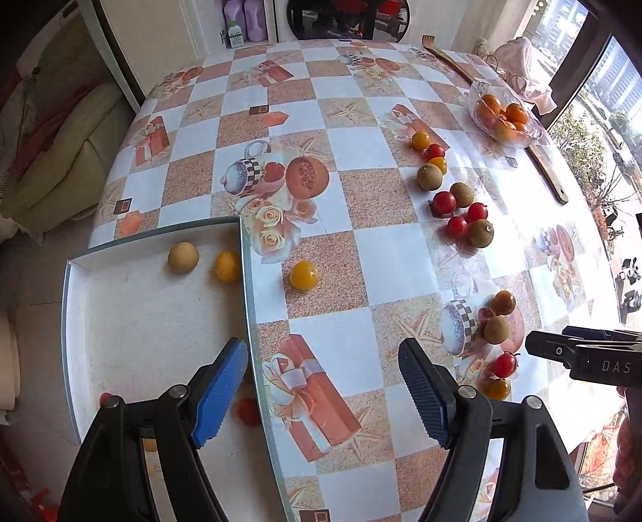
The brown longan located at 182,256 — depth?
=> About 0.177 m.
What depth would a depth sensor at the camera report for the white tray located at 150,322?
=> About 0.177 m.
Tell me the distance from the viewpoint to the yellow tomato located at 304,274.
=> About 0.182 m.
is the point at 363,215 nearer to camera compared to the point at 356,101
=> Yes.
